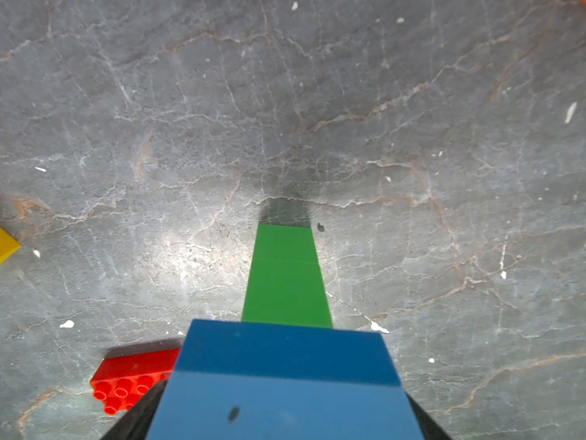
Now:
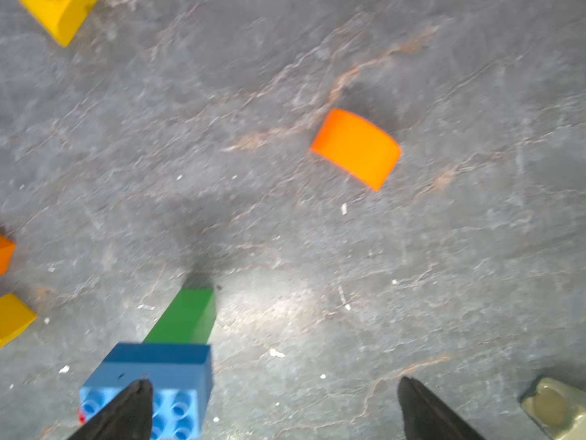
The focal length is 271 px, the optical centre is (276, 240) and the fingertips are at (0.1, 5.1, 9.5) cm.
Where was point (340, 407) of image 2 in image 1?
[439, 396]
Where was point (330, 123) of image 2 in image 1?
out of view
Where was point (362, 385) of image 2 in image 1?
[478, 373]
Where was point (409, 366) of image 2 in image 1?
[549, 356]
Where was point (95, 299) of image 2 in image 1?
[117, 228]
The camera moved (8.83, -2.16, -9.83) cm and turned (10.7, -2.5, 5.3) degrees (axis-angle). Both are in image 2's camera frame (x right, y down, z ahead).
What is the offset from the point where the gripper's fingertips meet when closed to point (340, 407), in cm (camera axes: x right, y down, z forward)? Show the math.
Match in image 1: (439, 396)
Lens distortion: small
Without the rotation = (439, 396) rotated by (-10.7, 2.5, -5.3) degrees = (499, 459)
Disparity in x = 499 - 340 = 159 px
Pixels from centre = 499 - 276 = 223 px
Depth = (focal length · move right - pixels from centre · move ahead) / disparity = (271 · 8.83 - 223 · (-9.83)) / 159 = (2392.93 - (-2192.09)) / 159 = 4585.02 / 159 = 28.8 cm
Right of the camera ≈ 6.8 cm
Down from the camera ≈ 16.7 cm
From the fingertips = (right, down, depth) - fingertips = (6.8, 16.7, 28.8) - (0.1, 5.1, 9.5) = (6.7, 11.6, 19.3) cm
Would the fingertips close on that exact spot? no
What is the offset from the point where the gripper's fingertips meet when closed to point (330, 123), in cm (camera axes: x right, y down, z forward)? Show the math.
Match in image 1: out of view, so can't triangulate
Depth by eye ≈ 20.1 cm
Right of the camera ≈ 4.0 cm
Down from the camera ≈ -8.1 cm
From the fingertips = (right, down, depth) - fingertips = (4.0, -8.1, 20.1) - (0.1, 5.1, 9.5) = (3.9, -13.2, 10.6) cm
Would the fingertips close on that exact spot? no
